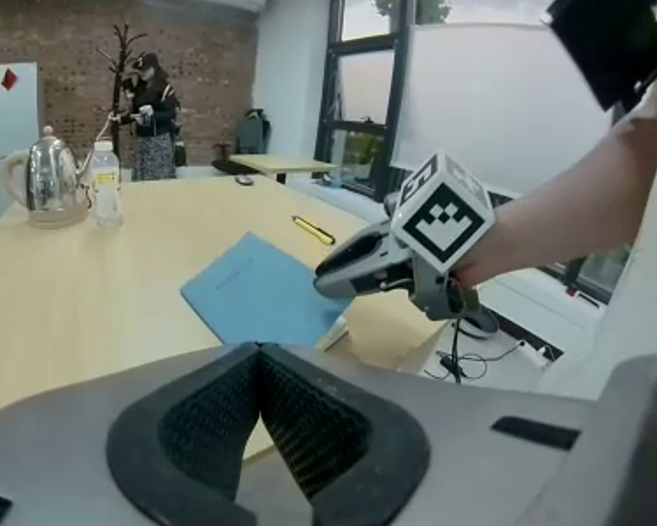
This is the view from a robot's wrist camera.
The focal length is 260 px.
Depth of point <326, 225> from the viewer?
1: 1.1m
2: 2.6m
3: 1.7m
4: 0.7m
4
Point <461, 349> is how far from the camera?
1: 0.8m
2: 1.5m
2
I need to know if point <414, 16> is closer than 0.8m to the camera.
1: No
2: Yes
1
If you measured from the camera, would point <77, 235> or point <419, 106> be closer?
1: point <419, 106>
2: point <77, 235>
2
